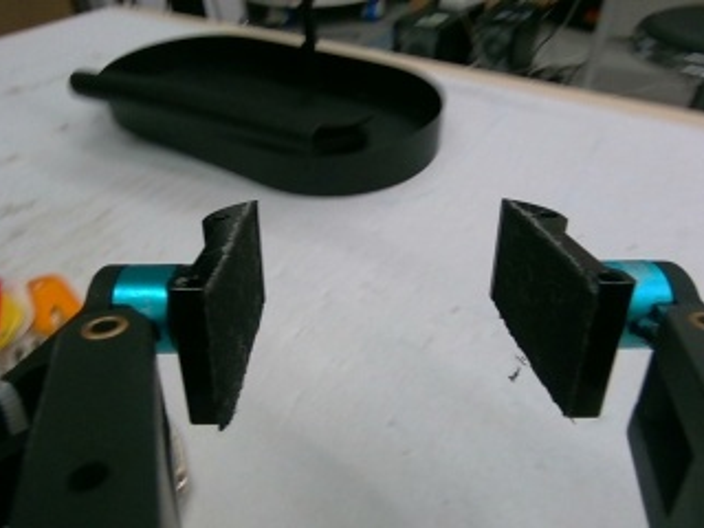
Q: What's the distance from my viewpoint to the surface at 82,392?
A: 6.0 cm
Q: Has the surface at 449,502 got more than 10 cm of space between it and the camera? True or false?
A: true
Q: Check: the surface at 375,31 nearer than 500 cm to camera? True or false?
A: true
Q: Could you estimate how far the surface at 625,364 is from the camera?
A: 19.9 cm
Q: Depth estimate for the surface at 273,27, please.
A: 274.4 cm
Q: The surface at 12,108 or the surface at 625,71, which one's closer?
A: the surface at 12,108
Q: how far is the surface at 625,364 from the surface at 12,108 in real life
A: 49.7 cm
Q: Distance of the surface at 82,392 relative to the surface at 375,31?
A: 282.7 cm
